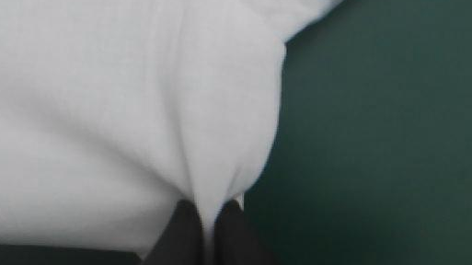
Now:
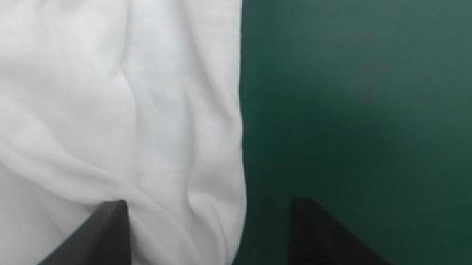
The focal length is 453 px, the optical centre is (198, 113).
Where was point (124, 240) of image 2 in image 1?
on the gripper
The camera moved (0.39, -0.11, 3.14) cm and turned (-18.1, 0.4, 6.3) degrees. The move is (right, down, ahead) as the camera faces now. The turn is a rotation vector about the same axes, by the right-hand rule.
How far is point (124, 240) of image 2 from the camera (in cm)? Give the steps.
In image 1: it moves with the camera, so can't triangulate
Depth by eye ≈ 11.5 cm
